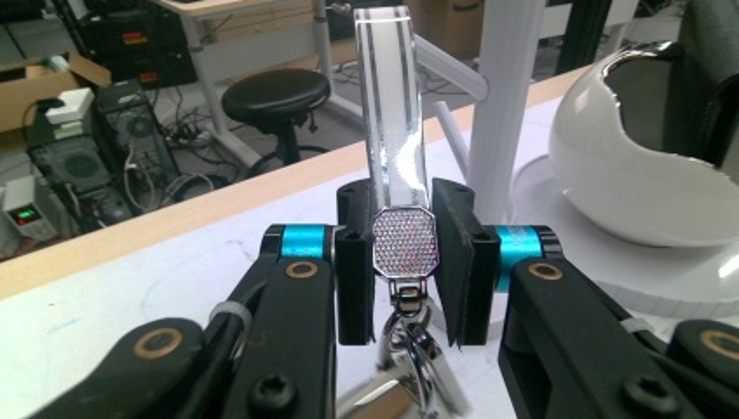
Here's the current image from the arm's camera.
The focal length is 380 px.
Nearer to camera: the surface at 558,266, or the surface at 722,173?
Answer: the surface at 558,266
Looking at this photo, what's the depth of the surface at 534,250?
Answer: ~0.085 m
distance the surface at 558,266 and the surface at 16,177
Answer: ~2.071 m
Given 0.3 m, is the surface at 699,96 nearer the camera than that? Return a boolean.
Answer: true
